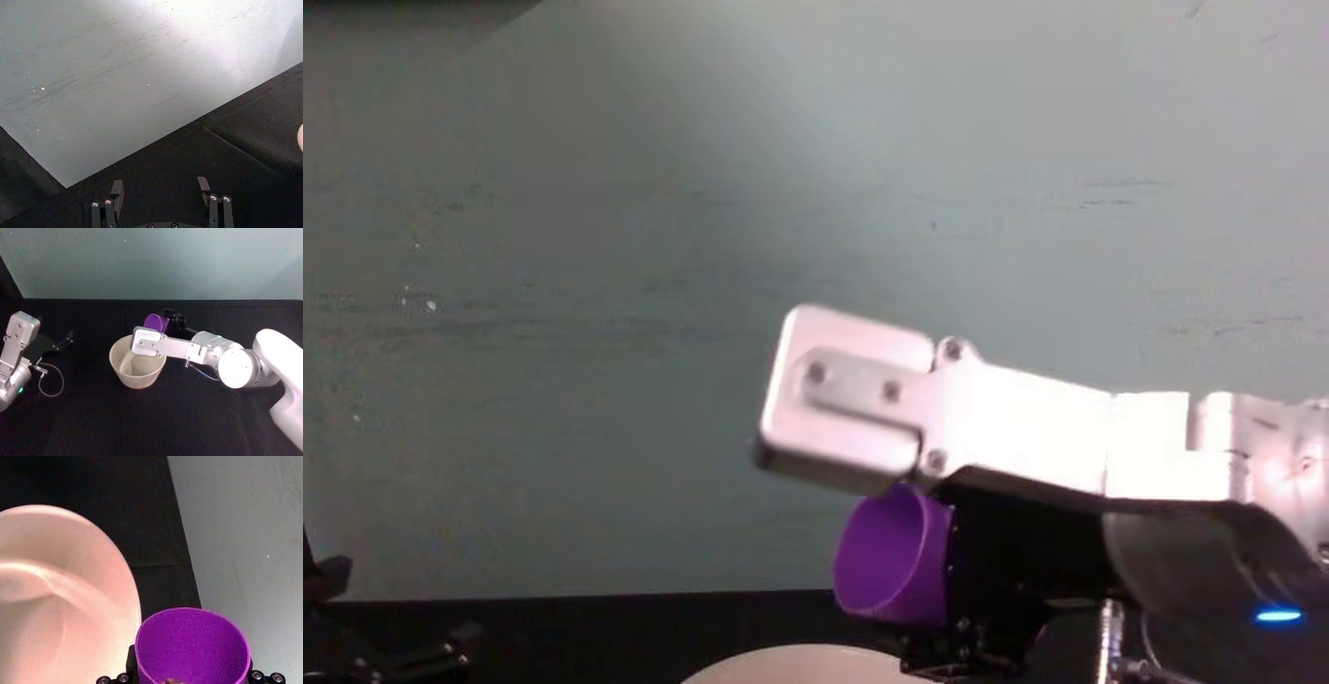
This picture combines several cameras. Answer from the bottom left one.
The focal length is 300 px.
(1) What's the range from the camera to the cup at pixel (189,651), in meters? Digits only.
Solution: 0.166
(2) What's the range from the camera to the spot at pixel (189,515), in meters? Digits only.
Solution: 0.810
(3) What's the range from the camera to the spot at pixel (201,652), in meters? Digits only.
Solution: 0.164
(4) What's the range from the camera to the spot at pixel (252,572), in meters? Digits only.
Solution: 0.708
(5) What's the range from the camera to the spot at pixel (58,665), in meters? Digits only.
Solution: 0.240
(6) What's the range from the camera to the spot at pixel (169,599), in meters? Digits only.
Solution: 0.402
